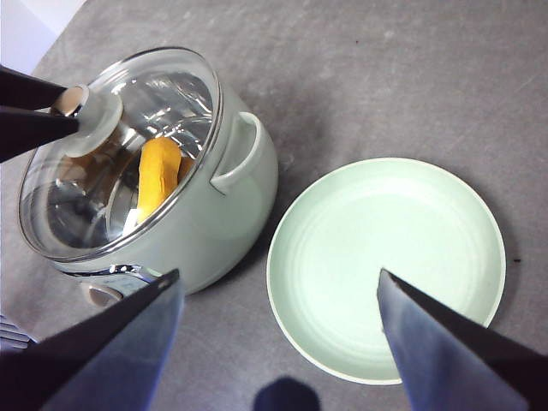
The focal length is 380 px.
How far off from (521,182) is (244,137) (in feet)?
0.792

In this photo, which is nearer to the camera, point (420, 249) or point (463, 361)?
point (463, 361)

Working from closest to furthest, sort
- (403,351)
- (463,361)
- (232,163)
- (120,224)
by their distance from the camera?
(463,361)
(403,351)
(232,163)
(120,224)

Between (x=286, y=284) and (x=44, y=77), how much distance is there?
0.809 m

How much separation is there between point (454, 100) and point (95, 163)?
39.6 centimetres

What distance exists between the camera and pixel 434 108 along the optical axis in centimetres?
40.0

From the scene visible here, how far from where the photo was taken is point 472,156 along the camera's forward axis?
1.182 ft

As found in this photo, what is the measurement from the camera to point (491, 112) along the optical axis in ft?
1.218

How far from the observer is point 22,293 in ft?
1.786

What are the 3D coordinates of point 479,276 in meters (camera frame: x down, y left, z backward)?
(0.057, -0.156, -0.305)

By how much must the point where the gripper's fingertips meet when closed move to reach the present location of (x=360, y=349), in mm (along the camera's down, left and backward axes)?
(95, -66, -187)

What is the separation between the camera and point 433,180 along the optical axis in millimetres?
344

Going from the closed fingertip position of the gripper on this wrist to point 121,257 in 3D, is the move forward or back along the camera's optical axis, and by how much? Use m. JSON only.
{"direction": "forward", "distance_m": 0.179}

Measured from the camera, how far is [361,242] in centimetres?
36.4

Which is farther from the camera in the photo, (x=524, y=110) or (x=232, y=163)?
(x=524, y=110)

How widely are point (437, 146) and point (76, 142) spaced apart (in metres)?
0.332

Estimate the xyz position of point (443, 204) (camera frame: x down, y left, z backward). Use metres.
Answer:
(0.000, -0.143, -0.339)

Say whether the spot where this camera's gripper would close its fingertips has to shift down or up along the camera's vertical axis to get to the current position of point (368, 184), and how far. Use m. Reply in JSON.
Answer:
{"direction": "up", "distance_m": 0.045}

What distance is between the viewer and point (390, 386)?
0.304 metres

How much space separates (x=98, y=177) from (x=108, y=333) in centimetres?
40.4

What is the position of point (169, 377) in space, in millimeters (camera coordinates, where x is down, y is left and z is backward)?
(174, 112, -390)

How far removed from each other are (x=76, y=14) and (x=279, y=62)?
0.709 m

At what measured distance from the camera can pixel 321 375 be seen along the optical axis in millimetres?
331

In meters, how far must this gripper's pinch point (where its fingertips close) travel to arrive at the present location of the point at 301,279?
0.242

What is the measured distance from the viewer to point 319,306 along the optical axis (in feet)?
1.157

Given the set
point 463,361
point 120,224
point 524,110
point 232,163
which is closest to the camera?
point 463,361

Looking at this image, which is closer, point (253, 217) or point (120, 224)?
point (253, 217)
